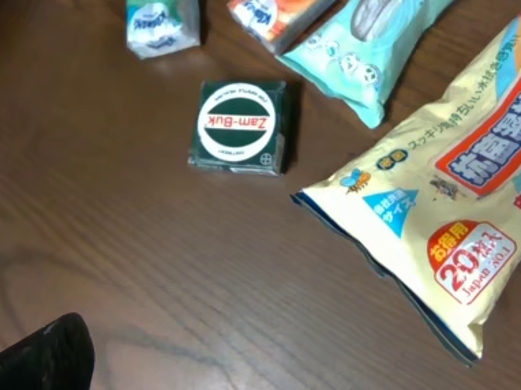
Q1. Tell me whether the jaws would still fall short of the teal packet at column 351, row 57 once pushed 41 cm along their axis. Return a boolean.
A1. false

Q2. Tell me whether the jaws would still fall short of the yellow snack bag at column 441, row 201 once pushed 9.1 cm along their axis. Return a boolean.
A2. true

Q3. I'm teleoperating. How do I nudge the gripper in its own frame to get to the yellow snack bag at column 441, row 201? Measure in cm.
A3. right: 7.1 cm, down: 3.4 cm and forward: 13.1 cm

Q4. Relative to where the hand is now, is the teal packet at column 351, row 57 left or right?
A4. right

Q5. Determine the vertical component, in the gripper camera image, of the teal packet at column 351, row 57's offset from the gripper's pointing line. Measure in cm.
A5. up: 2.3 cm

